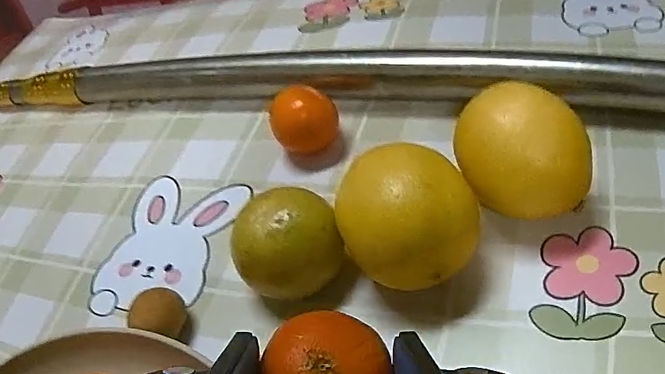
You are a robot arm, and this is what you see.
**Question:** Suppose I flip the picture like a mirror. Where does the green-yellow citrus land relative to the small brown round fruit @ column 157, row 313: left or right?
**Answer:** Left.

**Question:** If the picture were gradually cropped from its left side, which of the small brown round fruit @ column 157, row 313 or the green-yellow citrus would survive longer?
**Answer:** The green-yellow citrus.

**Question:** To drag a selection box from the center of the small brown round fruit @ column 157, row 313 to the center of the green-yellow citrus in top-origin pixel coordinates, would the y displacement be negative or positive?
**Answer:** Negative.

